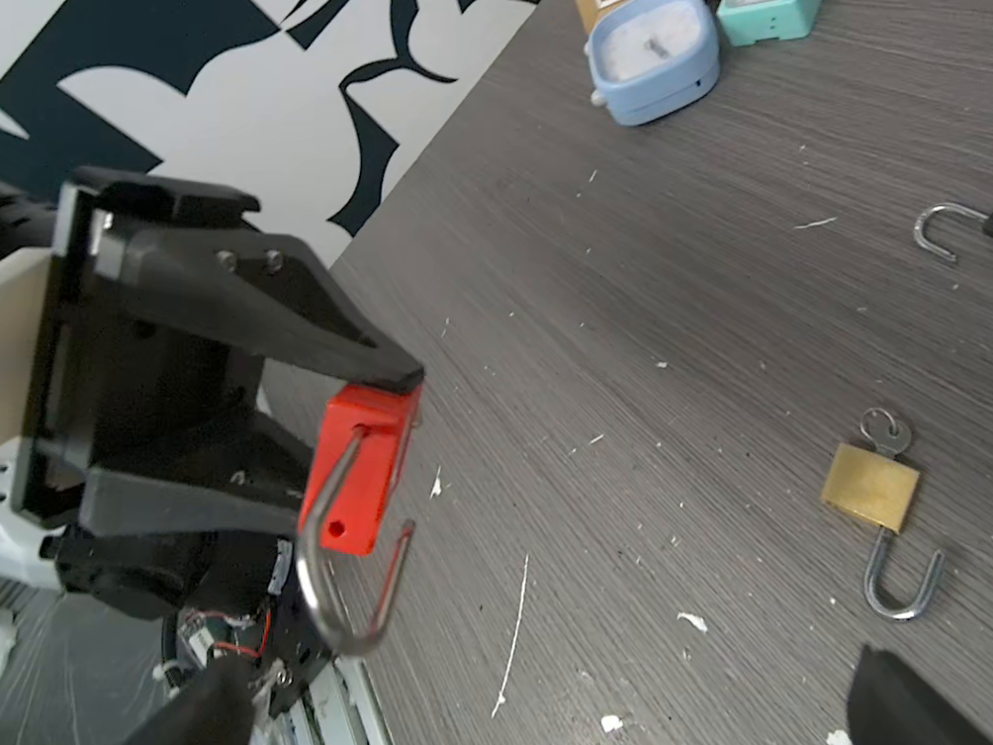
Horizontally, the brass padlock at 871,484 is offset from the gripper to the right.
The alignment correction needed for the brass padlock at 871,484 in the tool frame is 14.3 centimeters right and 11.1 centimeters down.
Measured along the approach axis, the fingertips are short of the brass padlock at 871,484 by 16.7 centimeters.
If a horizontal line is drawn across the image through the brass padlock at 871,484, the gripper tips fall below it.
